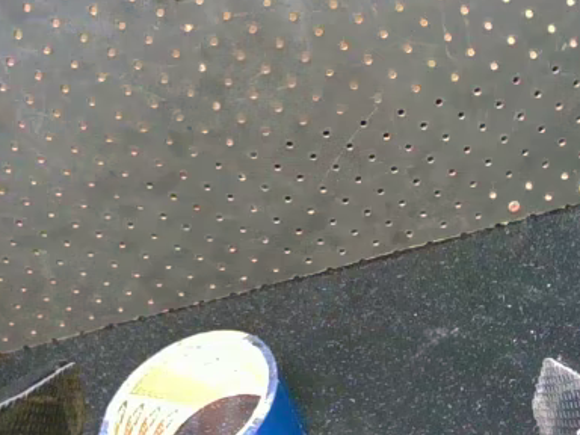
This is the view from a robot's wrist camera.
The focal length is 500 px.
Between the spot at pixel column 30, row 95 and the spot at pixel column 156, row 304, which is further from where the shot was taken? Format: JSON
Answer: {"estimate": "spot at pixel column 156, row 304"}
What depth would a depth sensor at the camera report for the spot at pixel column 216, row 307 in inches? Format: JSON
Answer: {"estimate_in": 15.0}
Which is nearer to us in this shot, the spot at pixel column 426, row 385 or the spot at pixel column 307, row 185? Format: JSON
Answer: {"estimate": "spot at pixel column 426, row 385"}
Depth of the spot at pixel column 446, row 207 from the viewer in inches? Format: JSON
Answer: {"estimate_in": 13.9}
